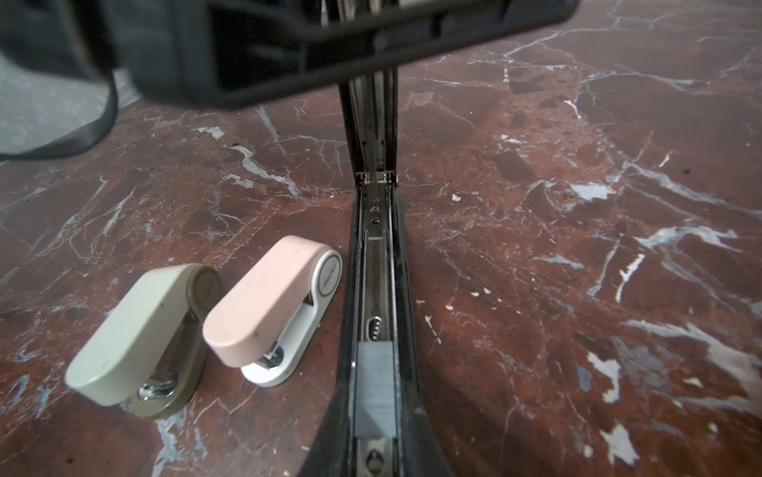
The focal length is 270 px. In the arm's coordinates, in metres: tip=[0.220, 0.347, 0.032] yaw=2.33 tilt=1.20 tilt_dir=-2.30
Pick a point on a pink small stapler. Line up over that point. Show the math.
Pink small stapler: at (268, 305)
Going straight down, the gripper lands at: (368, 394)
Gap right in the image ≈ -0.037 m
Gap up in the image ≈ 0.028 m
Image right, in the arm's axes = (cos(yaw), sin(yaw)) = (cos(2.33), sin(2.33)) = (-0.688, 0.725)
Image up, in the arm's axes = (-sin(yaw), cos(yaw)) = (-0.725, -0.688)
Move = gap right · image right + gap up · image up = -0.037 · (-0.688, 0.725) + 0.028 · (-0.725, -0.688) = (0.005, -0.046) m
New position = tip + move = (0.220, 0.347) + (0.005, -0.046) = (0.225, 0.301) m
Length of the move = √(0.005² + (-0.046)²) = 0.046 m
Already lined up (within 0.02 m)? 0.046 ≥ 0.02, so no
